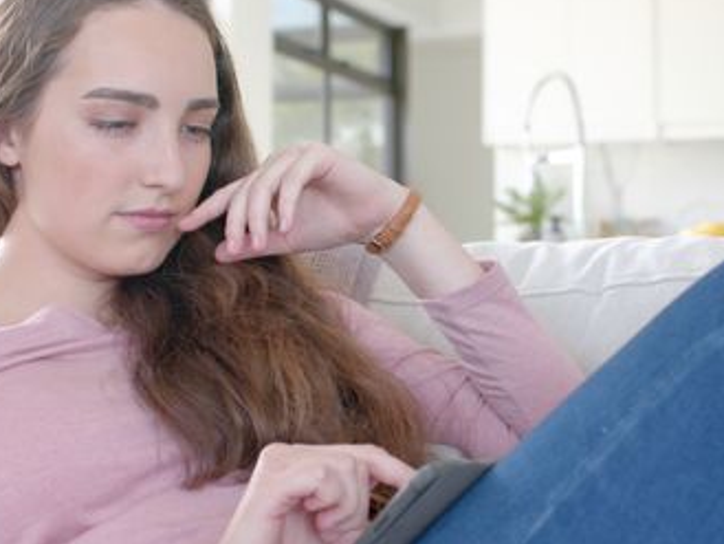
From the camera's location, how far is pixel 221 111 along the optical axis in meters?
1.58

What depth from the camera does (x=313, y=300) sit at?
1.54m

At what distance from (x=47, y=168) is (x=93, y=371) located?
187 mm

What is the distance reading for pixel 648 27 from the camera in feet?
21.7

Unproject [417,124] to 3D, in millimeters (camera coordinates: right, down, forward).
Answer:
(352, -941, 9839)

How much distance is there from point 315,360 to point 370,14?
304 inches

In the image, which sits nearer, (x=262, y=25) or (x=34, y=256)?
(x=34, y=256)

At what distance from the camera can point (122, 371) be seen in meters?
1.39

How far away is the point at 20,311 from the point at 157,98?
9.9 inches

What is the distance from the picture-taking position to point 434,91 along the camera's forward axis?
9.80 meters

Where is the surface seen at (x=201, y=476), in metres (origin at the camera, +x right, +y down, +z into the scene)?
(-0.13, 0.17, 1.30)

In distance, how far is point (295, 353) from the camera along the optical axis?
56.2 inches

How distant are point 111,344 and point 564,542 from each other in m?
0.60

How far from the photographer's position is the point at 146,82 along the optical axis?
53.4 inches

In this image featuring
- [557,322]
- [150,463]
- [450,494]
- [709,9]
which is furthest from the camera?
[709,9]

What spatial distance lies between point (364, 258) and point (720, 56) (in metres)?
5.20

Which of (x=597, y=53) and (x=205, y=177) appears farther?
(x=597, y=53)

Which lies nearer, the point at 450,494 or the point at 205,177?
the point at 450,494

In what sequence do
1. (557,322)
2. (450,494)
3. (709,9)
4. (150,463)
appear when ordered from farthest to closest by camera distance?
(709,9) > (557,322) > (150,463) > (450,494)

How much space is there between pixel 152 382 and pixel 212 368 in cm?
6

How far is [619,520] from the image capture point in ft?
3.10

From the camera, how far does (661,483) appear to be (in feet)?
3.09

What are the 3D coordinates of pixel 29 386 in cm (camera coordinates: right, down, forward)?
(-28, 10, 134)
